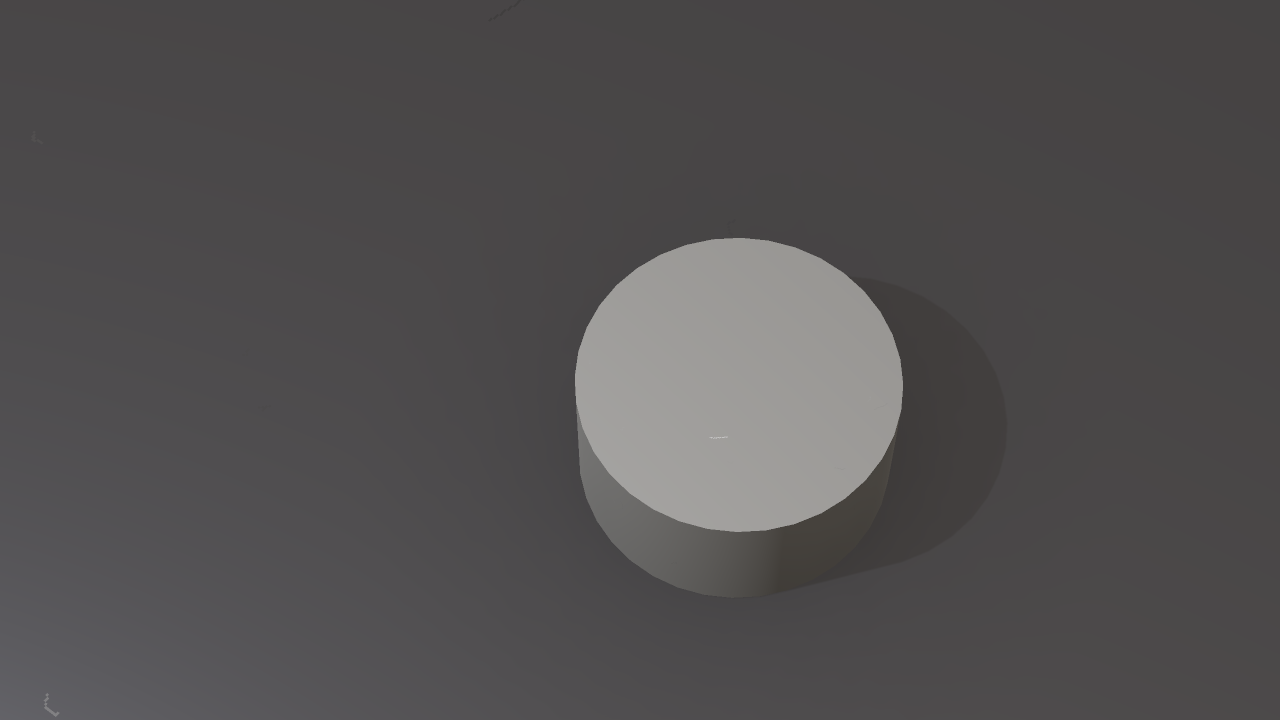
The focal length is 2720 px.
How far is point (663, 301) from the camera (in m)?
0.441
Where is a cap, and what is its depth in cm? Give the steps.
Pixel: (737, 416)
Edge pixels: (739, 238), (739, 597)
Size in pixels = 597 - 238 = 359 px
Physical size ~ 5.9 cm
Distance from the camera = focal length * physical size / size in pixels = 2720 * 5.9 / 359 = 44.7 cm
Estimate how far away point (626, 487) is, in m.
0.426
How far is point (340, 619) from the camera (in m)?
0.446
